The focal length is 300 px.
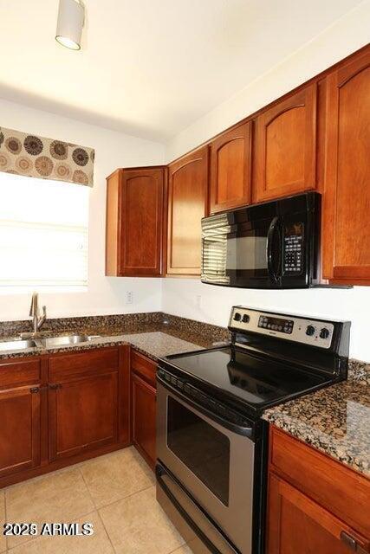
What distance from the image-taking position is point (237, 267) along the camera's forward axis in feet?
5.28

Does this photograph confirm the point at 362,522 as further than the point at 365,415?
No

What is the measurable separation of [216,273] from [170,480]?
3.76 ft

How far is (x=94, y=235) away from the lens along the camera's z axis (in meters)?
2.67

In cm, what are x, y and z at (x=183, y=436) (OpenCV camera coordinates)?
(-1, 81, 152)

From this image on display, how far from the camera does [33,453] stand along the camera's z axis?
1905 mm

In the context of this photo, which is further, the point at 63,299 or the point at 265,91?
the point at 63,299

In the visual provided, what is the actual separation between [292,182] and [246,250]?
386mm

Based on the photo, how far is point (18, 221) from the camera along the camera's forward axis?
7.75 ft

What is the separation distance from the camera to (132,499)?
180 centimetres

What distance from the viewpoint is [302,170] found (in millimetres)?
1346

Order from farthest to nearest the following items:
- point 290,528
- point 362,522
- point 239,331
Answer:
point 239,331, point 290,528, point 362,522

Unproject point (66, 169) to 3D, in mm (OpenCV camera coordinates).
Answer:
(-973, -885, 2471)

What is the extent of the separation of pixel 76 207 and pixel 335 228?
2121 millimetres

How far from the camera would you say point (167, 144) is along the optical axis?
2.98 m

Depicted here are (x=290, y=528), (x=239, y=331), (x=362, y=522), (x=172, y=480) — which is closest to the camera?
(x=362, y=522)

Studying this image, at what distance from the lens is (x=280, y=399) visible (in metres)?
1.19

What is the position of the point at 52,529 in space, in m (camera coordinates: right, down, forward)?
(-0.71, 1.35, 1.61)

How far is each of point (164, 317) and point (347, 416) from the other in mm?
2050

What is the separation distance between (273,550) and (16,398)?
5.12 ft

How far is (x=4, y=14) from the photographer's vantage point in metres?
1.49

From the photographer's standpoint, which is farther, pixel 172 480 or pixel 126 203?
pixel 126 203

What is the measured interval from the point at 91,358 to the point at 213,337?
2.99 ft
